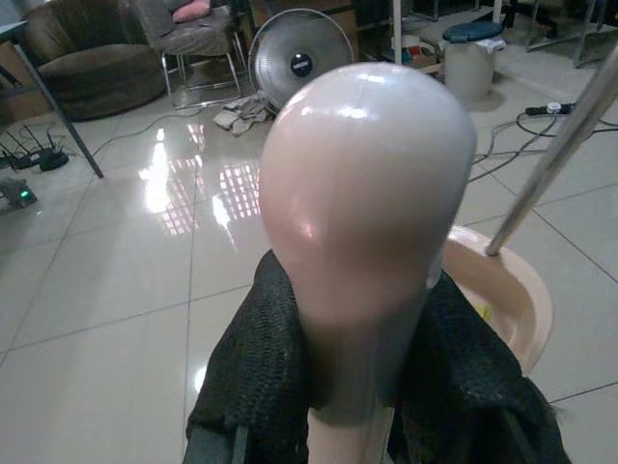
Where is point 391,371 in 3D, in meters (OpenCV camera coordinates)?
(0.013, 0.023, 0.067)

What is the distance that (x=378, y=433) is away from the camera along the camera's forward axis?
3.28 inches

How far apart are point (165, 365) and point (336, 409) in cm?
92.9

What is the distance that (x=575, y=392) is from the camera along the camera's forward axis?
2.339 ft

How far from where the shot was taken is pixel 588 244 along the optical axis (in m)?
0.95

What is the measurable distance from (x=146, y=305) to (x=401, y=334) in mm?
1106

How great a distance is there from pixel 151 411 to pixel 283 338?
0.90 metres

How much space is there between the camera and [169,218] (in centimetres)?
134.8

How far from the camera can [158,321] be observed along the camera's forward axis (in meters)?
1.00

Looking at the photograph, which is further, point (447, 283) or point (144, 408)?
point (144, 408)

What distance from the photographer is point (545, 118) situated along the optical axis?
1.40 metres

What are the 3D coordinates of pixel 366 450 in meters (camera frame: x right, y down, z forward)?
(0.012, 0.048, 0.087)

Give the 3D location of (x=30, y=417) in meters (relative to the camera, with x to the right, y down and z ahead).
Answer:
(-0.621, 0.401, 0.861)

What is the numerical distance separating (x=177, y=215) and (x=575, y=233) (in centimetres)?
119.1

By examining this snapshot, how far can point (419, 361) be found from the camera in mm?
65

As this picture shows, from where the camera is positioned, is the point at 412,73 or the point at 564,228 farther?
the point at 564,228

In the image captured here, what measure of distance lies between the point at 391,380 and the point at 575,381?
850mm

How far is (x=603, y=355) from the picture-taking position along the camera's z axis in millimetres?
753

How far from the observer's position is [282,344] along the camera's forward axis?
6.1 centimetres

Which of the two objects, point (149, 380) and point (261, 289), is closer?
point (261, 289)

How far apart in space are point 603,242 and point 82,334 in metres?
1.32
